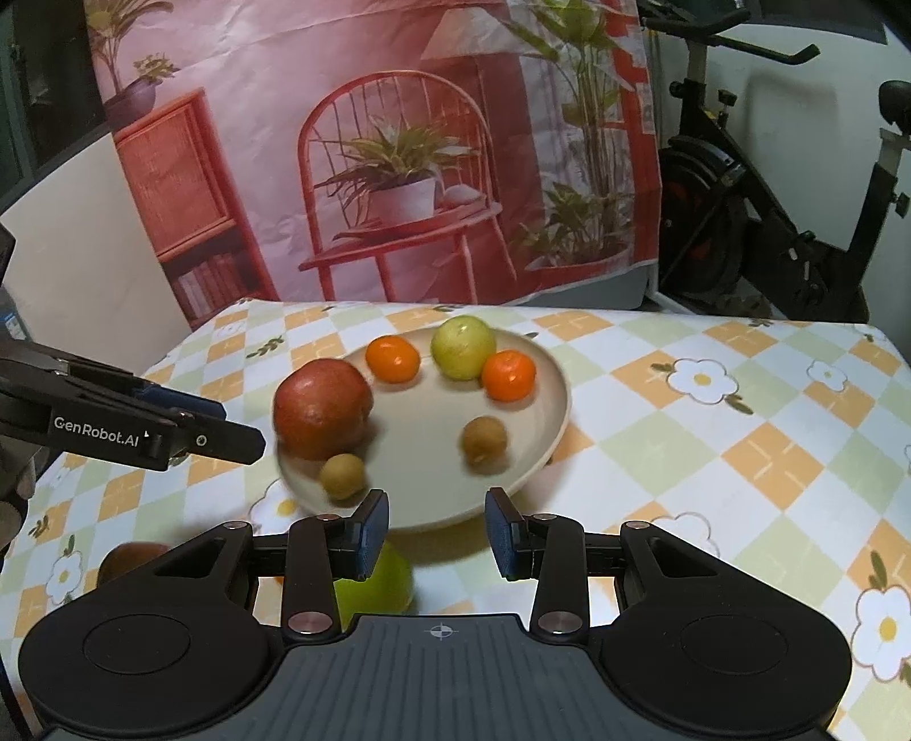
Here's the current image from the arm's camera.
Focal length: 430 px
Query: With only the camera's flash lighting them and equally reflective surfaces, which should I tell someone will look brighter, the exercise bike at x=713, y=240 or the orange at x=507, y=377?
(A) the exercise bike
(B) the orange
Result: (B)
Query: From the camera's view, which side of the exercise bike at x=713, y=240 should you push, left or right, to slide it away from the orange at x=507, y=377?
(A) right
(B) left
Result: (B)
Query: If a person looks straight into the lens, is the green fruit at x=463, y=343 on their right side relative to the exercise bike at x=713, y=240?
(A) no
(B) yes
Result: (B)
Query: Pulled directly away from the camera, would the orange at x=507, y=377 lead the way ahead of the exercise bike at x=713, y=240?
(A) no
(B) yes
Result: (A)
